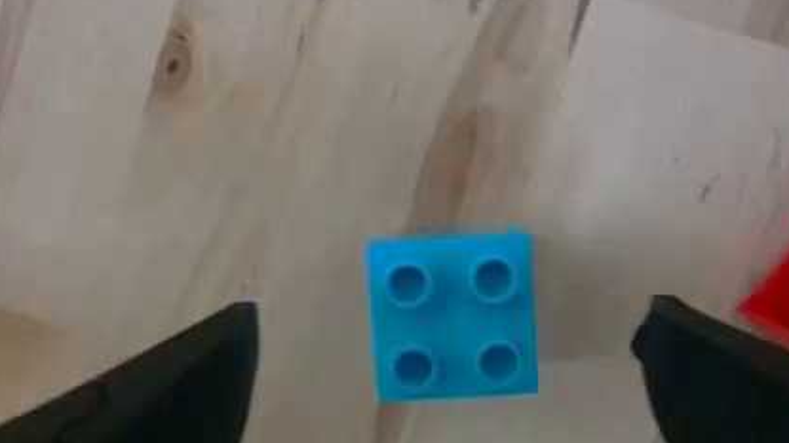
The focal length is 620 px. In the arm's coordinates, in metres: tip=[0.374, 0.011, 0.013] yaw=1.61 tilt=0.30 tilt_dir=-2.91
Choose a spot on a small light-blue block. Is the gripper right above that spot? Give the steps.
Small light-blue block: at (451, 312)
Going straight down, the gripper lands at: (446, 313)
Error right in the picture ≈ 0.001 m
Error up in the picture ≈ 0.000 m
Picture right, in the arm's axes = (cos(yaw), sin(yaw)) = (cos(1.61), sin(1.61)) = (-0.039, 0.999)
Picture up, in the arm's axes = (-sin(yaw), cos(yaw)) = (-0.999, -0.039)
Move = error right × picture right + error up × picture up = 0.001 × (-0.039, 0.999) + 0.000 × (-0.999, -0.039) = (0.000, 0.001) m
Goal = tip + move = (0.374, 0.011) + (0.000, 0.001) = (0.374, 0.012) m
Distance to move = √(0.000² + 0.001²) = 0.001 m
Lined up (within 0.02 m)? 0.001 < 0.02, so yes
